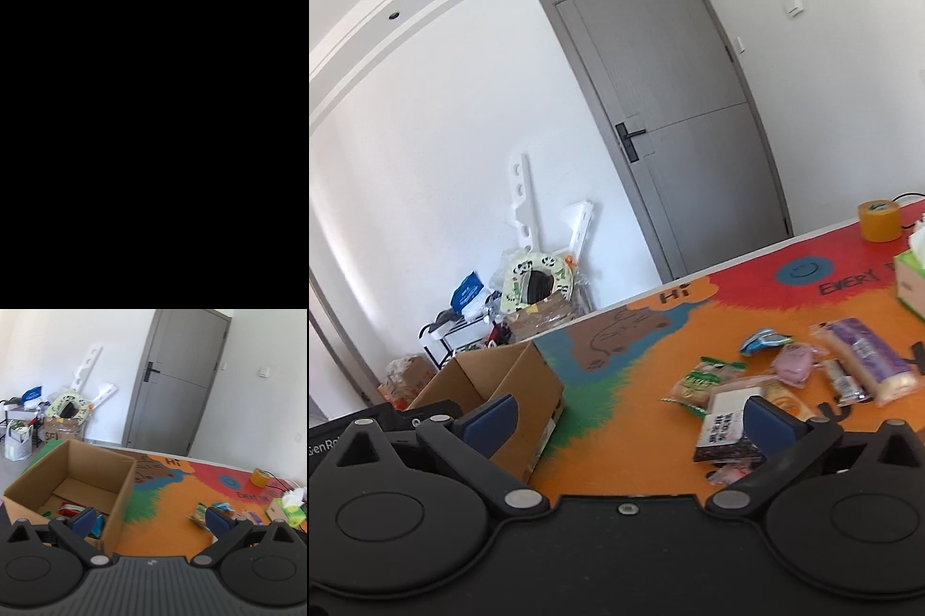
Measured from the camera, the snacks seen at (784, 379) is 30.0 centimeters away.
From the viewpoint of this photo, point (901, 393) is 21.9 centimeters away.
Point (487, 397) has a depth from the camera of 47.8 centimeters.
